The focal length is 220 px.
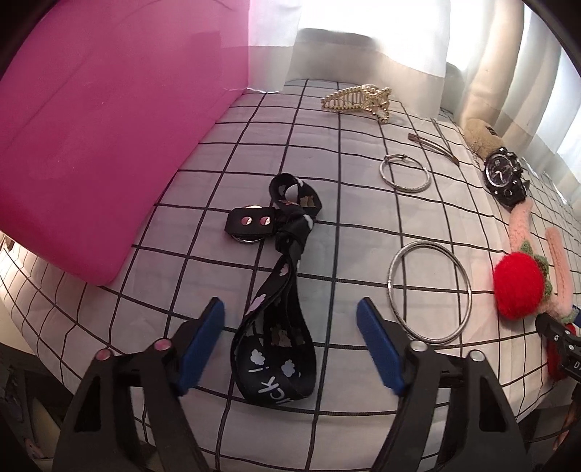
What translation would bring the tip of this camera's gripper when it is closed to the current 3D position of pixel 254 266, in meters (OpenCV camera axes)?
(-0.021, -0.020, 0.003)

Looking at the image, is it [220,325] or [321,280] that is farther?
[321,280]

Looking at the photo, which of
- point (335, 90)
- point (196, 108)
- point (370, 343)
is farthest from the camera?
point (335, 90)

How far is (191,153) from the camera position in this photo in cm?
18.6

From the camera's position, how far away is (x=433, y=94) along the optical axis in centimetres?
20.0

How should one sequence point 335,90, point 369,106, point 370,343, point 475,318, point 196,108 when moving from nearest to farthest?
point 370,343, point 475,318, point 196,108, point 369,106, point 335,90

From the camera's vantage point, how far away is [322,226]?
0.482ft

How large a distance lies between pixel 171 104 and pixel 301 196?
12.2 centimetres

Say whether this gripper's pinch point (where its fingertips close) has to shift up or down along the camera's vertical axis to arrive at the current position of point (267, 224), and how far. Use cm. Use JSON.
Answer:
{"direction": "up", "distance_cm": 4.6}

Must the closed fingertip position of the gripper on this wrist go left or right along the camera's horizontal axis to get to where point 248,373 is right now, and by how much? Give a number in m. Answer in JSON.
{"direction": "left", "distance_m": 0.020}

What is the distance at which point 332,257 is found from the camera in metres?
0.136

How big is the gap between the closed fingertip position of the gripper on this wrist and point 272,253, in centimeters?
3.0

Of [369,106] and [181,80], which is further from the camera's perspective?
[369,106]

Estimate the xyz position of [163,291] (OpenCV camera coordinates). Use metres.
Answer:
(-0.082, 0.032, 0.124)

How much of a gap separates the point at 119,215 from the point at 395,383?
0.574 feet

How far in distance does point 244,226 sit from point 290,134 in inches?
4.43

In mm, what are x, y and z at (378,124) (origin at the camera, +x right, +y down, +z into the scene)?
(100, -133, 213)

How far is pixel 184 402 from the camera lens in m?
0.091

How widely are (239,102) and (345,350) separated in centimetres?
28.3

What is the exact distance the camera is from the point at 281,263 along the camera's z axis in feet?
0.391

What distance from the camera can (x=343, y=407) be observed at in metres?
0.093

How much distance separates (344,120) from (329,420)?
0.261 metres

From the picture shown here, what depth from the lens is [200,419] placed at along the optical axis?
86 mm

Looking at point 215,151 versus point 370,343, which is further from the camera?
point 215,151

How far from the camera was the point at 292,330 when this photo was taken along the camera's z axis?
4.10 inches

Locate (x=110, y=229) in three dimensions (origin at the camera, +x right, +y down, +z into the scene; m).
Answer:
(-0.117, -0.008, 0.111)

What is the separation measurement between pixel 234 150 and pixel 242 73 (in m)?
0.136
